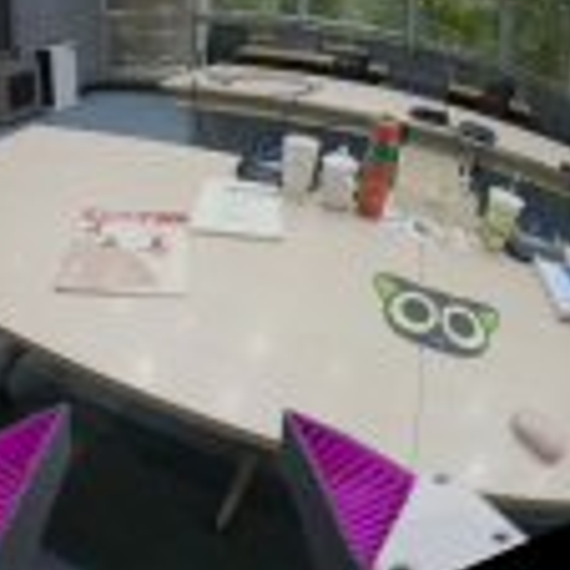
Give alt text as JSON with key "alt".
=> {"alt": "A robot gripper with magenta fingers above a pale table holding a dark mask with green ears, papers, cups and bottles."}
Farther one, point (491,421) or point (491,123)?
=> point (491,123)
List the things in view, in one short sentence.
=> There are pale tables, a dark eye mask with green ears, papers, cups, a red bottle, a rounded pink object, chairs and windows.
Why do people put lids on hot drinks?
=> Lids help keep drinks warm and prevent spills.
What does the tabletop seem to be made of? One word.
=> Wood
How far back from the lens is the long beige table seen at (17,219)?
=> 0.788 m
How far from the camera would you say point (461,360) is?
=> 0.651 m
